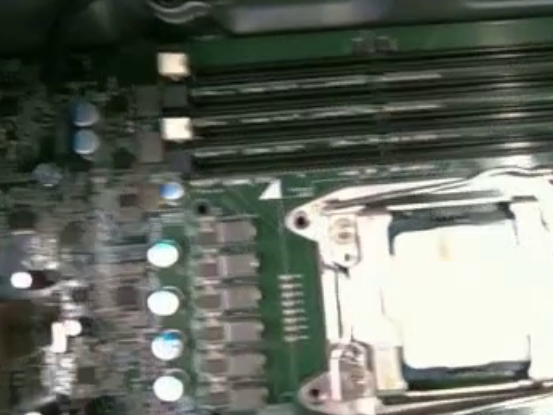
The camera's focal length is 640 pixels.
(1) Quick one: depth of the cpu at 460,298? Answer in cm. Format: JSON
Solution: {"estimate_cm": 19.7}
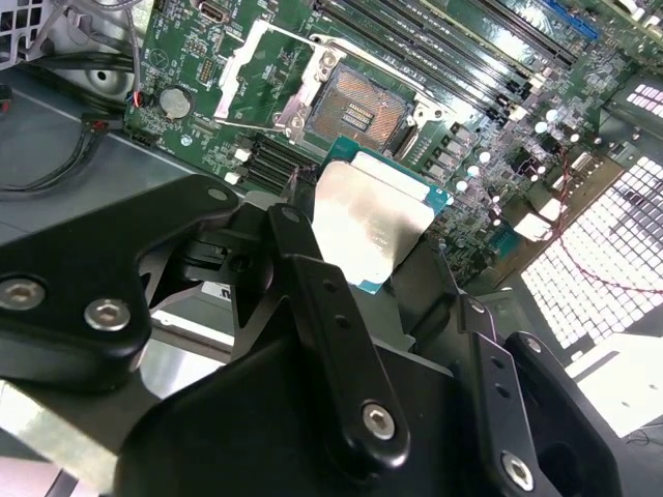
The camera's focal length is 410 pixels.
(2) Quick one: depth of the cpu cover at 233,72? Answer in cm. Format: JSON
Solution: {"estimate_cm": 21.7}
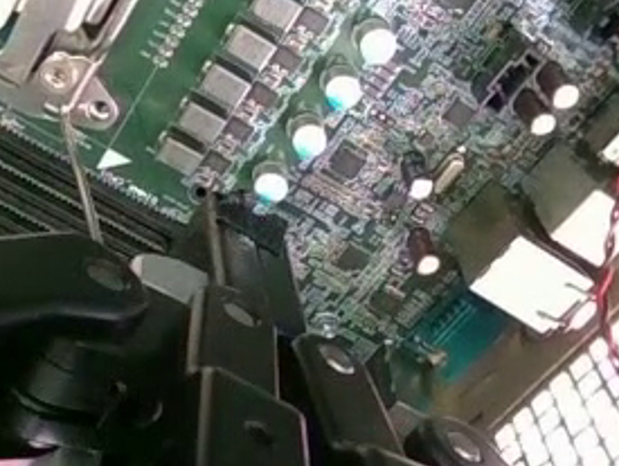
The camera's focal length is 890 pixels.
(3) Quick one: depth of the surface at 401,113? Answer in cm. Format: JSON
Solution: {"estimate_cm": 22.0}
